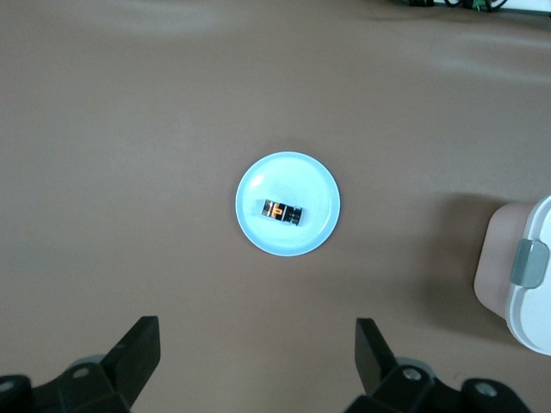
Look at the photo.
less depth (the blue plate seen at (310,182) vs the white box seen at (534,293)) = white box
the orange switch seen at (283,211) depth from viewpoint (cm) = 57.6
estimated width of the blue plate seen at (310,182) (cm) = 18.8
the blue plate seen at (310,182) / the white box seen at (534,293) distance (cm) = 37.0
